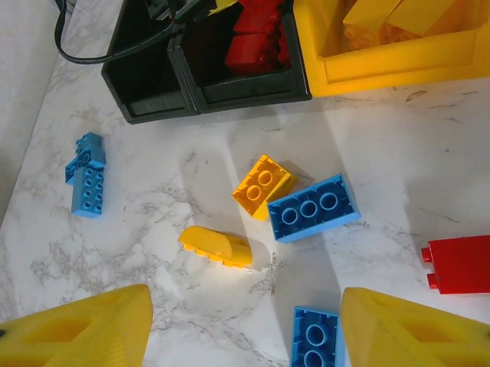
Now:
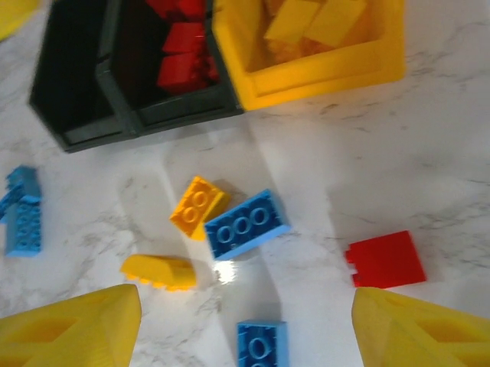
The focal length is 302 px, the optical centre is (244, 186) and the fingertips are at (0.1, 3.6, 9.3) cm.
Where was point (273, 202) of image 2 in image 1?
[346, 188]
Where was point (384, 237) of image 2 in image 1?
[469, 238]
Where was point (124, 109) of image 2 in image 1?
[190, 85]
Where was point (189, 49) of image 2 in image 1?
[261, 29]
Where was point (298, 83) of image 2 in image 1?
[375, 72]
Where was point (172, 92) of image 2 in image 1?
[238, 72]
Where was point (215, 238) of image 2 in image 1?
[279, 219]
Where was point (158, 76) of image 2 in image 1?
[226, 56]
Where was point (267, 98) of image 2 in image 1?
[340, 85]
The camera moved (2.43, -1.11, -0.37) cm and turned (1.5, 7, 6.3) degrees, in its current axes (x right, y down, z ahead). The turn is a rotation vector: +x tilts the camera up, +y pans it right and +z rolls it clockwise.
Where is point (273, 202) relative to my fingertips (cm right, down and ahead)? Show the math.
Match in image 1: (346, 188)
Lens distortion: small
Corrected for the turn = (346, 188) rotated by (-1.5, -7, -6.3) degrees = (306, 187)
Parallax in x = 306 - 273 = 33 px
Pixels from centre = 306 - 244 = 62 px
Depth = (focal length * move right - pixels from centre * move ahead) / parallax = (302 * 2.43 - 62 * (-0.37)) / 33 = (733.86 - (-22.94)) / 33 = 756.8 / 33 = 22.9 cm
Right of the camera = (x - centre x) * depth / focal length = (273 - 244) * 22.9 / 302 = 2.2 cm
Down from the camera = (y - centre y) * depth / focal length = (202 - 186) * 22.9 / 302 = 1.2 cm
From the fingertips = (right, down, depth) - fingertips = (2.2, 1.2, 22.9) - (0.1, 3.6, 9.3) = (2.1, -2.4, 13.6) cm
Is that point where the fingertips would close? no
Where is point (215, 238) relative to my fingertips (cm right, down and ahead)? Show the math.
Match in image 1: (279, 219)
Lens distortion: small
Corrected for the turn = (279, 219) rotated by (-1.5, -7, -6.3) degrees = (246, 225)
Parallax in x = 246 - 215 = 31 px
Pixels from centre = 246 - 244 = 2 px
Depth = (focal length * move right - pixels from centre * move ahead) / parallax = (302 * 2.43 - 2 * (-0.37)) / 31 = (733.86 - (-0.74)) / 31 = 734.6 / 31 = 23.7 cm
Right of the camera = (x - centre x) * depth / focal length = (215 - 244) * 23.7 / 302 = -2.3 cm
Down from the camera = (y - centre y) * depth / focal length = (238 - 186) * 23.7 / 302 = 4.1 cm
From the fingertips = (right, down, depth) - fingertips = (-2.3, 4.1, 23.7) - (0.1, 3.6, 9.3) = (-2.4, 0.5, 14.4) cm
Is that point where the fingertips would close? no
